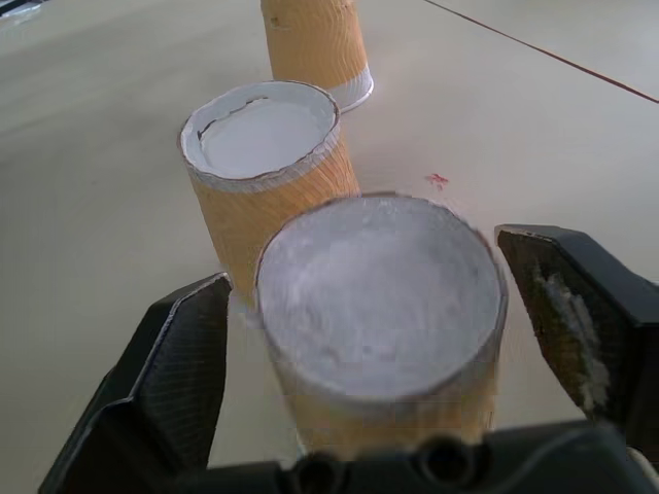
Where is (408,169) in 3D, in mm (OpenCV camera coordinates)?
(47, -44, 229)

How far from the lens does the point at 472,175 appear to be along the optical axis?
0.731 feet

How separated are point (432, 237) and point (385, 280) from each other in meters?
0.01

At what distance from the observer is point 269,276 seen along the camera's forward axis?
0.09 metres

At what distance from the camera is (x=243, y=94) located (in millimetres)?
138

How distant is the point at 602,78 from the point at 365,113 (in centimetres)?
16.2

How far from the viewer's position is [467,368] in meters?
0.07

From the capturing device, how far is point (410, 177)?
0.739ft

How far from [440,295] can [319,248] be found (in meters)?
0.03

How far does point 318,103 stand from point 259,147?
0.02m

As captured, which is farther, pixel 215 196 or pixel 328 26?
pixel 328 26

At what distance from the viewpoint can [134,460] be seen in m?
0.06

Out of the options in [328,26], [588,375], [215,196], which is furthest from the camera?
[328,26]

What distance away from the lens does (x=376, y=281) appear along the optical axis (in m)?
0.08

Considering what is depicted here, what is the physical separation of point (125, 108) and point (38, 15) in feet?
0.81

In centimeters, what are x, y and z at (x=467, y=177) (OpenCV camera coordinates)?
(7.9, -3.8, 22.2)

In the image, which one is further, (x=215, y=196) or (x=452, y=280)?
(x=215, y=196)

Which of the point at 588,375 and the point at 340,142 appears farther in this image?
the point at 340,142

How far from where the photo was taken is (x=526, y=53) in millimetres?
298

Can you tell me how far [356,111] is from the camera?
0.881ft

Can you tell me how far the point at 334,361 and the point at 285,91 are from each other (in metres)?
0.10

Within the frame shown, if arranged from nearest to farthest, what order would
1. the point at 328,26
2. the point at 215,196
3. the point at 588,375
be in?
the point at 588,375, the point at 215,196, the point at 328,26

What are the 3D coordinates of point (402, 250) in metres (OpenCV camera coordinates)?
(0.017, 0.001, 0.087)
